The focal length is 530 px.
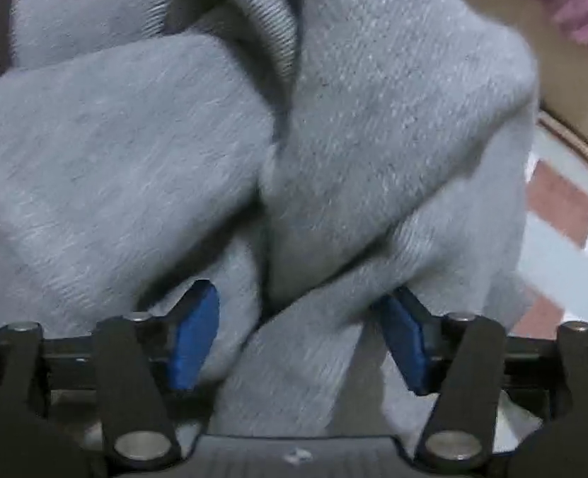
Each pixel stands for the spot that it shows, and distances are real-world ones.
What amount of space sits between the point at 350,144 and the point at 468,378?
61 mm

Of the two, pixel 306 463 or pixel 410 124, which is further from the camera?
pixel 410 124

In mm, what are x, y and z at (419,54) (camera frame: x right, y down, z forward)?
(29, -42, 115)

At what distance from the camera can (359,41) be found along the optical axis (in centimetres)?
11.5

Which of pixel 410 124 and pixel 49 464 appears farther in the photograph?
pixel 410 124

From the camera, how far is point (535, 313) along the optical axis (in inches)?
12.56

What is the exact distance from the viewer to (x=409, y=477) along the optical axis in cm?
5.8

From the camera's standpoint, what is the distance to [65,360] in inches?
3.44

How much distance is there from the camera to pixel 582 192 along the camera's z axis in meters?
0.41

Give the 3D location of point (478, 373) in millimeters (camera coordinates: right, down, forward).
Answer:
(31, 23, 84)

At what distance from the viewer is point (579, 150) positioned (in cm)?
44.1

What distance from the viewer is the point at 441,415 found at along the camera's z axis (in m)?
0.07

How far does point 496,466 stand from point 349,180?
7.5 cm

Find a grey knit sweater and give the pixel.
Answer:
(175, 157)

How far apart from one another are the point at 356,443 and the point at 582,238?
0.38 m

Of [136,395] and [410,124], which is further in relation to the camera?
[410,124]

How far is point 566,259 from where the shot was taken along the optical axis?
0.36 meters

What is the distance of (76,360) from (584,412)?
0.08 meters
